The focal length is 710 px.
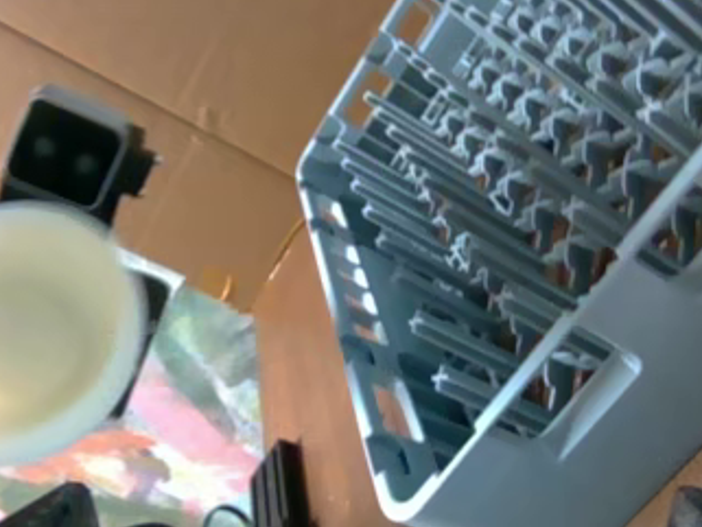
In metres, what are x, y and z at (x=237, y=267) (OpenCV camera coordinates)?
(-0.157, 0.007, 0.992)

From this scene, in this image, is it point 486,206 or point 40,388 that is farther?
point 486,206

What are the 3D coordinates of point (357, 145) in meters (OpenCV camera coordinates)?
(0.007, -0.117, 0.713)

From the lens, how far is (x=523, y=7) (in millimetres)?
626

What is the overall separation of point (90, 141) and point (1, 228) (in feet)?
0.32

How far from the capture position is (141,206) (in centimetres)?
93.1

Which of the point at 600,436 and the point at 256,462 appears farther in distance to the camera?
the point at 256,462

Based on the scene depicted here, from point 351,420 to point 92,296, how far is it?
0.42 m

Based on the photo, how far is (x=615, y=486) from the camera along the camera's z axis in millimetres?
319

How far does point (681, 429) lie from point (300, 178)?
18.51 inches

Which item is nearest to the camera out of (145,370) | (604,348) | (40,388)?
(40,388)

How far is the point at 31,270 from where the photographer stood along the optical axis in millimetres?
225

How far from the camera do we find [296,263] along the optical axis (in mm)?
933

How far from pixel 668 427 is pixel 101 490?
1038mm

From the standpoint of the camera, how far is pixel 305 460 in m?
0.66

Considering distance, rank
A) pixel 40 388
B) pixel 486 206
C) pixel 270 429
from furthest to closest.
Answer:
pixel 270 429 → pixel 486 206 → pixel 40 388

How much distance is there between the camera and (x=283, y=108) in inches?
35.23

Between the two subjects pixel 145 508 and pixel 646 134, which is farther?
pixel 145 508

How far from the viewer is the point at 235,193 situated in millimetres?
939

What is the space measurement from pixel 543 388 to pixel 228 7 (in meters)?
0.67

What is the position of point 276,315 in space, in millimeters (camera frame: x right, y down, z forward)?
(-94, 68, 912)

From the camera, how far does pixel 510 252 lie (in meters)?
0.46

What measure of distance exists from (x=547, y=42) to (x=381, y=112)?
5.76 inches
